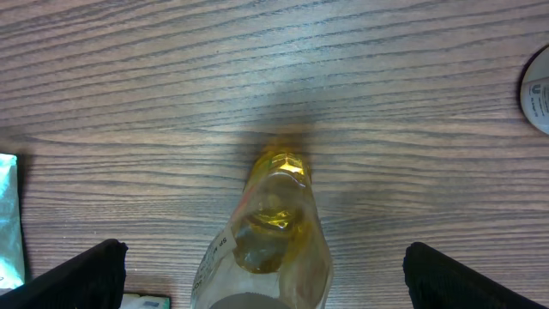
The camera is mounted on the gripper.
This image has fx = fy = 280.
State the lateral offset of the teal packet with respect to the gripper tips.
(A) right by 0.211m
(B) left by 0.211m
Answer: B
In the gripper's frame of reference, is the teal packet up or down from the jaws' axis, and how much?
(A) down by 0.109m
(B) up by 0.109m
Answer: A
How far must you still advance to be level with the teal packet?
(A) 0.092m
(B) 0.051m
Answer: A
